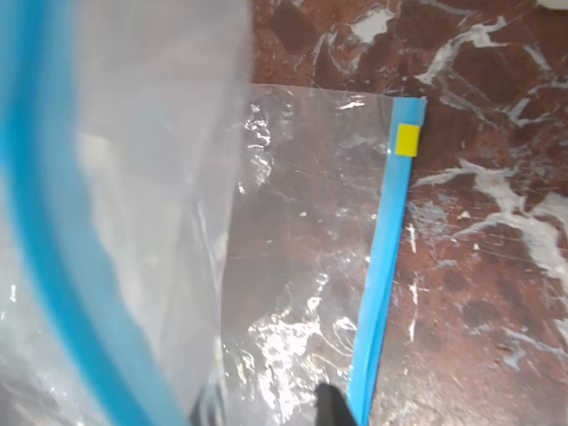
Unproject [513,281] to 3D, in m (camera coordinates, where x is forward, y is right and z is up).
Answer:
(0.193, 0.098, -0.026)

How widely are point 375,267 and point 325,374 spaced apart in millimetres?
62

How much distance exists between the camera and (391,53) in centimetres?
21.0

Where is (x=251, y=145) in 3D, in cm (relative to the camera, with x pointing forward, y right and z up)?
(25.0, -2.0, 3.8)

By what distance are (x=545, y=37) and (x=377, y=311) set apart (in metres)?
0.136

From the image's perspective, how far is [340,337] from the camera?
231mm

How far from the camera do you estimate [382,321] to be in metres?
0.219

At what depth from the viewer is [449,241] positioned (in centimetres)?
20.4

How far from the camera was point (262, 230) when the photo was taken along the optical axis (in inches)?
9.81

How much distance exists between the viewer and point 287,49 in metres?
0.237

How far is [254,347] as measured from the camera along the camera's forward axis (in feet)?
0.838

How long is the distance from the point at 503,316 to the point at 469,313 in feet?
0.043

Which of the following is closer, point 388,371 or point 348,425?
point 348,425

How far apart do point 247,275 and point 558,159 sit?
0.164 meters

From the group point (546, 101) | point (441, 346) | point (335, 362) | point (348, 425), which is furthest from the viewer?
point (335, 362)

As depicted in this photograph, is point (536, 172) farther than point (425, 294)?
No

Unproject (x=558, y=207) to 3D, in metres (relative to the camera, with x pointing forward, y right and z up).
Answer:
(0.183, 0.114, 0.003)

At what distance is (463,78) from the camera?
19.6 cm

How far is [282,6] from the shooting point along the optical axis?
9.30 inches

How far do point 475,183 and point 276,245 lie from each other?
4.23 inches

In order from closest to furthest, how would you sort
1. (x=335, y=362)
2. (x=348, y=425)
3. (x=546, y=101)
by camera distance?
(x=348, y=425) < (x=546, y=101) < (x=335, y=362)

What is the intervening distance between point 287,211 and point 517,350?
0.122 metres

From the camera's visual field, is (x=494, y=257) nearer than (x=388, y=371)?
Yes
